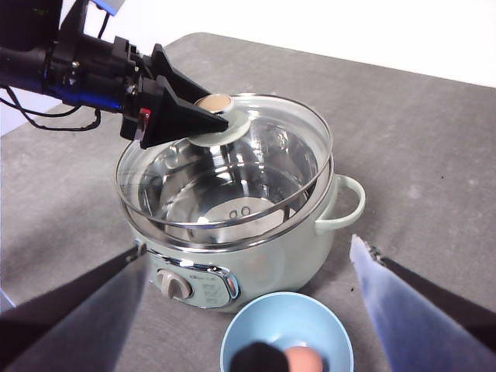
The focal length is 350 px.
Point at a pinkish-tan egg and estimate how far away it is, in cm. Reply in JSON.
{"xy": [303, 359], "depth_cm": 34.6}
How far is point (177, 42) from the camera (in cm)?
102.0
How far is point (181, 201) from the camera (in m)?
0.460
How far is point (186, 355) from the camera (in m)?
0.385
